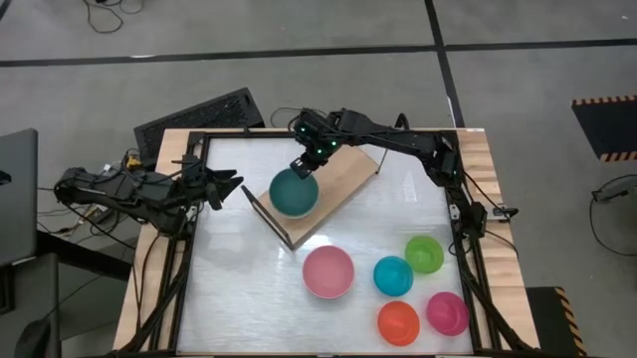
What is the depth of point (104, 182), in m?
0.716
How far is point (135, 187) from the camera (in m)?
0.693
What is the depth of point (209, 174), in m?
0.795
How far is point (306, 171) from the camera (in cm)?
83.7
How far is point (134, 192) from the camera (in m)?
0.690
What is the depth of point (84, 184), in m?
0.724
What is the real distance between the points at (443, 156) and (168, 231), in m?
0.759
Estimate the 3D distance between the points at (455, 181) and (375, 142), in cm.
21.0
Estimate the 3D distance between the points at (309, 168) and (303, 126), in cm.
12.2
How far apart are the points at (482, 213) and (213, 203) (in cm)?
73.9
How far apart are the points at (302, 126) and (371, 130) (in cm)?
17.0
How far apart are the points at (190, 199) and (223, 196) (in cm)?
7.3
